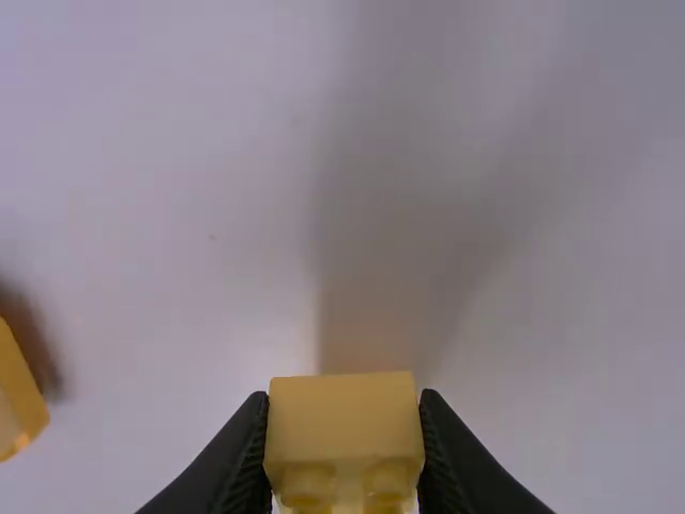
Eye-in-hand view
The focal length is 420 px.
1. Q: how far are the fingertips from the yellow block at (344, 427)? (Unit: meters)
0.010 meters
